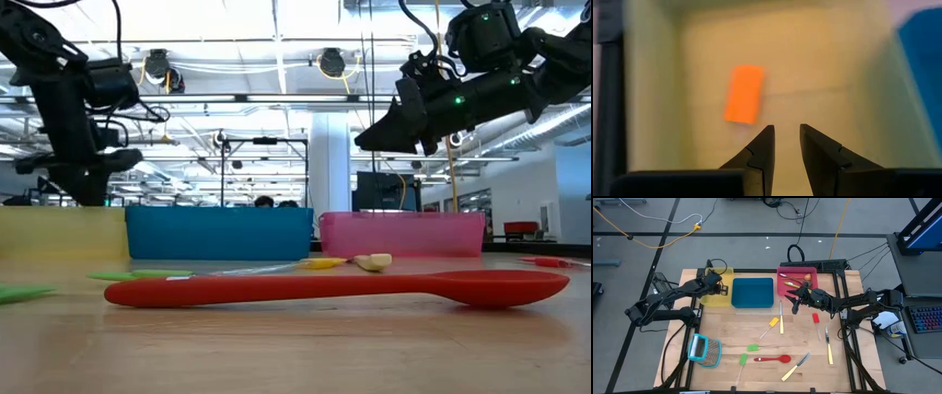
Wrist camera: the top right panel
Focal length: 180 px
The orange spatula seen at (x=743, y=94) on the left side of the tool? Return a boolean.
True
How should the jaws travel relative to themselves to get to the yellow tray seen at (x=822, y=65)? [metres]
Roughly 0.046m right, 0.026m up and 0.092m forward.
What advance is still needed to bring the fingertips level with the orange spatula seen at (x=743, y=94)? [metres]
I'd say 0.069m.
